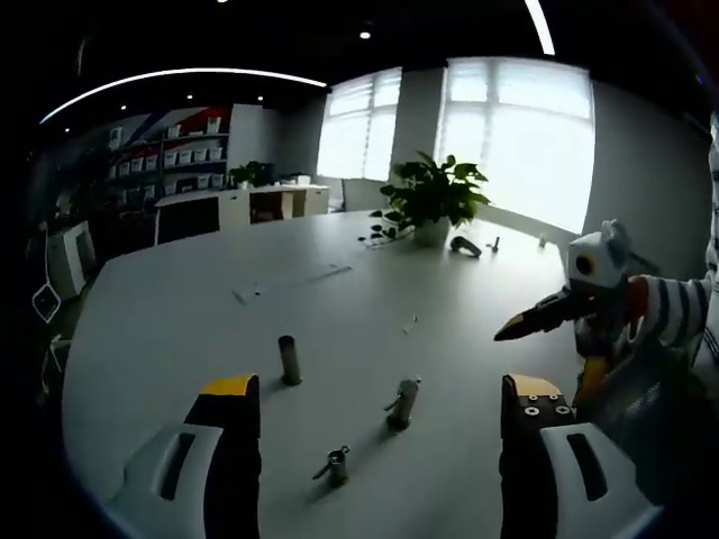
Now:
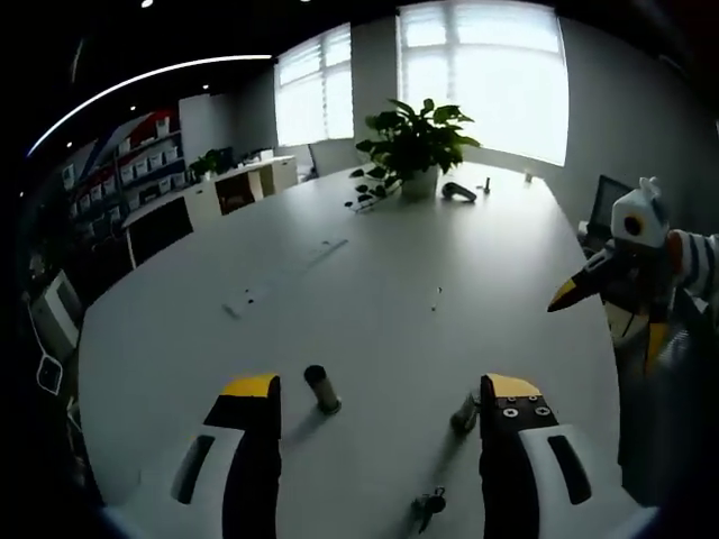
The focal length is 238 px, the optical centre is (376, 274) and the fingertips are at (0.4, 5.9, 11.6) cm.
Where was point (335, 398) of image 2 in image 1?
[298, 372]
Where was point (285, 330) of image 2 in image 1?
[278, 321]
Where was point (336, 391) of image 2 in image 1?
[302, 372]
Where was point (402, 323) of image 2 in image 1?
[375, 337]
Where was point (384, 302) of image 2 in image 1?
[366, 319]
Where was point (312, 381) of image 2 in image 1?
[282, 344]
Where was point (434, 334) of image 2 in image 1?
[400, 351]
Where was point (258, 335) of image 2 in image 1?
[255, 319]
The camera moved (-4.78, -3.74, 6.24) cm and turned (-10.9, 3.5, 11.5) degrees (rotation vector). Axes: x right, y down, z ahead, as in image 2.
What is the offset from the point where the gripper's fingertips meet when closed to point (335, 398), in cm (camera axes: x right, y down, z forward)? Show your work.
Match in image 1: (298, 372)
Lens distortion: large, but it has little effect on this depth
Corrected for the turn = (298, 372) rotated by (10.9, -3.5, -11.5) degrees = (303, 338)
Shift in y = 338 - 398 = -60 px
Pixels from centre = 338 - 274 = 64 px
Depth = (focal length * move down - pixels from centre * move ahead) / shift = (238 * (-3.74) - 64 * 6.24) / (-60) = (-890.12 - 399.36) / (-60) = -1289.48 / (-60) = 21.5 cm
Right of the camera: about -4.1 cm
Down from the camera: about 12.5 cm
Offset = (right, down, depth) - fingertips = (-4.1, 12.5, 21.5) - (0.4, 5.9, 11.6) = (-4.5, 6.6, 9.9) cm
Would the fingertips close on that exact spot? no
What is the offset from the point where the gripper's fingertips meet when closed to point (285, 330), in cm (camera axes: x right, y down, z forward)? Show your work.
Match in image 1: (278, 321)
Lens distortion: small
Corrected for the turn = (278, 321) rotated by (10.9, -3.5, -11.5) degrees = (270, 296)
Shift in y = 296 - 330 = -34 px
Pixels from centre = 296 - 274 = 22 px
Depth = (focal length * move down - pixels from centre * move ahead) / shift = (238 * (-3.74) - 22 * 6.24) / (-34) = (-890.12 - 137.28) / (-34) = -1027.4 / (-34) = 30.2 cm
Right of the camera: about -12.4 cm
Down from the camera: about 7.7 cm
Offset = (right, down, depth) - fingertips = (-12.4, 7.7, 30.2) - (0.4, 5.9, 11.6) = (-12.8, 1.8, 18.6) cm
Would the fingertips close on that exact spot? no
